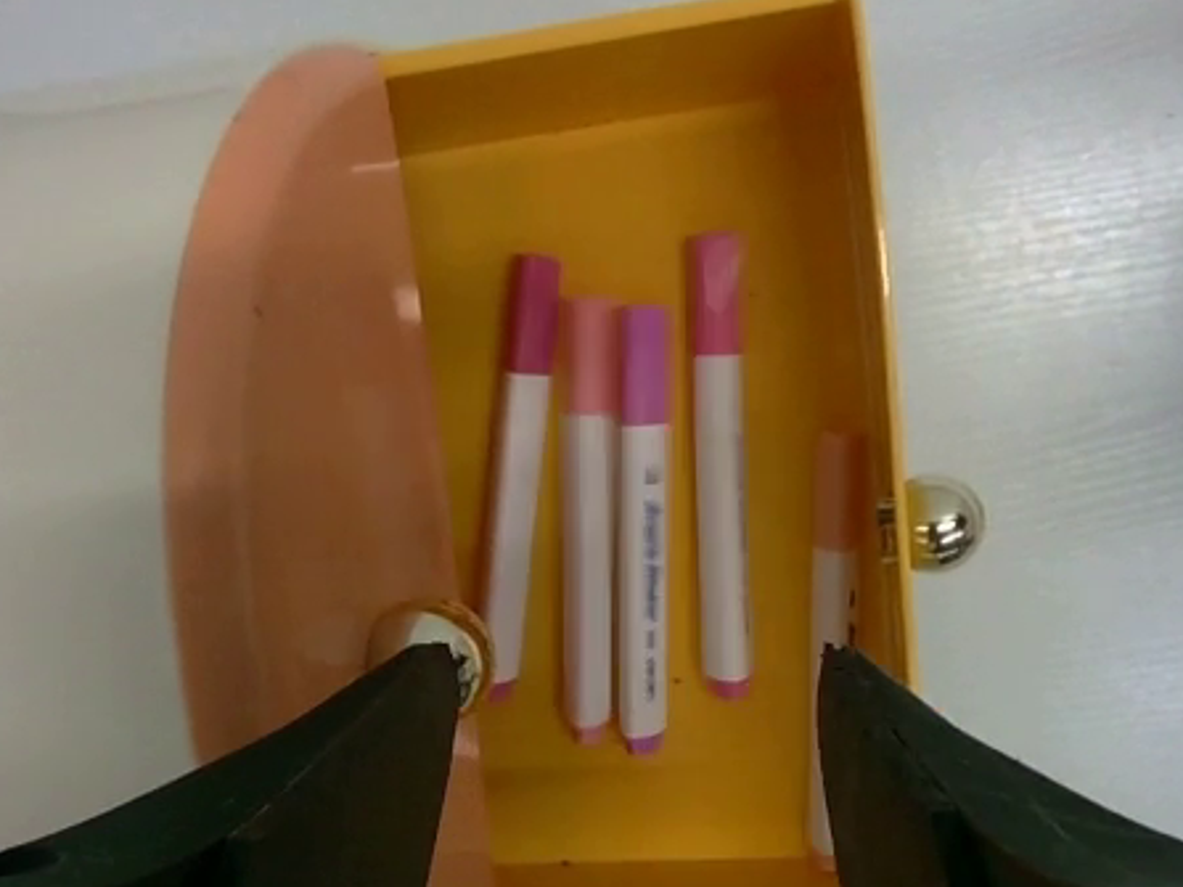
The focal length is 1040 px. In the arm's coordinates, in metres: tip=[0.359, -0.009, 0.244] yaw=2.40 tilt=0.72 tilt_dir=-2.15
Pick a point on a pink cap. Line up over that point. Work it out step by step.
Pink cap: at (713, 252)
Where the gripper would land: (713, 530)
Error right in the image ~ 0.000 m
Error up in the image ~ 0.071 m
Image right, in the arm's axes = (cos(yaw), sin(yaw)) = (cos(2.40), sin(2.40)) = (-0.737, 0.675)
Image up, in the arm's axes = (-sin(yaw), cos(yaw)) = (-0.675, -0.737)
Move = error right * image right + error up * image up = 0.000 * (-0.737, 0.675) + 0.071 * (-0.675, -0.737) = (-0.048, -0.052) m
Target = tip + move = (0.359, -0.009) + (-0.048, -0.052) = (0.311, -0.061) m
Length of the move = sqrt((-0.048)**2 + (-0.052)**2) = 0.071 m
Lined up before moving (within 0.02 m)? 0.071 >= 0.02, so no
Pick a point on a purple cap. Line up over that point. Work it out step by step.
Purple cap: at (649, 358)
Where the gripper would land: (713, 530)
Error right in the image ~ -0.016 m
Error up in the image ~ 0.045 m
Image right, in the arm's axes = (cos(yaw), sin(yaw)) = (cos(2.40), sin(2.40)) = (-0.737, 0.675)
Image up, in the arm's axes = (-sin(yaw), cos(yaw)) = (-0.675, -0.737)
Move = error right * image right + error up * image up = -0.016 * (-0.737, 0.675) + 0.045 * (-0.675, -0.737) = (-0.019, -0.044) m
Target = tip + move = (0.359, -0.009) + (-0.019, -0.044) = (0.340, -0.053) m
Length of the move = sqrt((-0.019)**2 + (-0.044)**2) = 0.048 m
Lined up before moving (within 0.02 m)? 0.048 >= 0.02, so no
